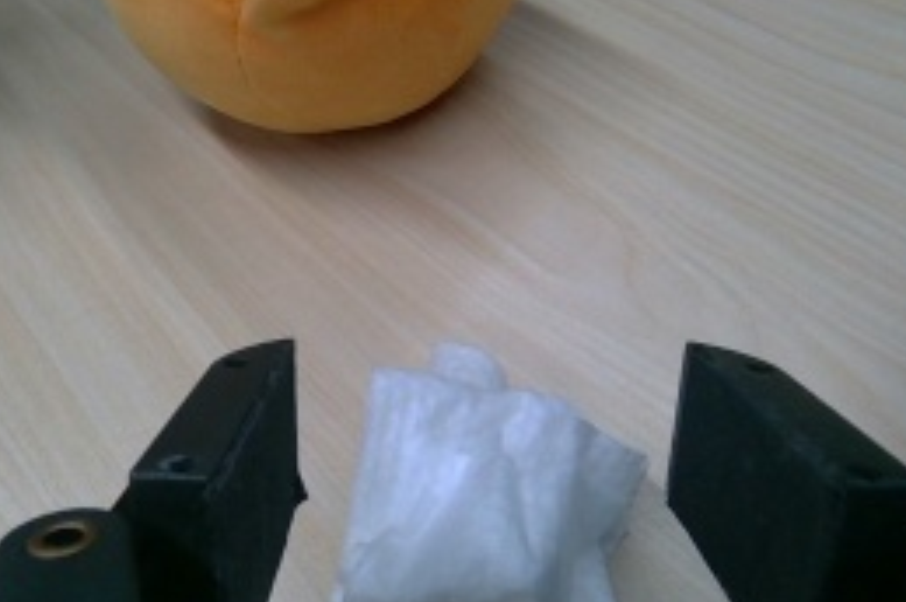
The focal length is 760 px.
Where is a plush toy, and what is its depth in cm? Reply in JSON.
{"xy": [313, 19], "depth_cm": 19.6}
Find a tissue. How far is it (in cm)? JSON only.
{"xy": [498, 484], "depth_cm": 13.1}
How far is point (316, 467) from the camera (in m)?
0.185
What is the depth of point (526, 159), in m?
0.245
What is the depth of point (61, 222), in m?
0.250
